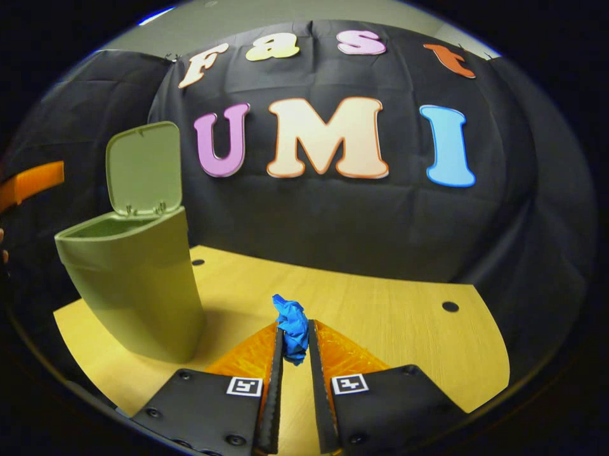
### From where this photo was taken, how far away is the blue crumpled paper located at (294, 323)?
Somewhere near 12.8 centimetres.

### Is the camera closer to point (424, 354) than to the wooden table located at (396, 329)? Reply YES or NO.
YES

### What's the z-distance of point (308, 217) from the camera?
About 61.5 centimetres from the camera.

### What is the true 3D distance from the wooden table located at (396, 329) to the blue crumpled paper located at (294, 323)?
36.8 centimetres

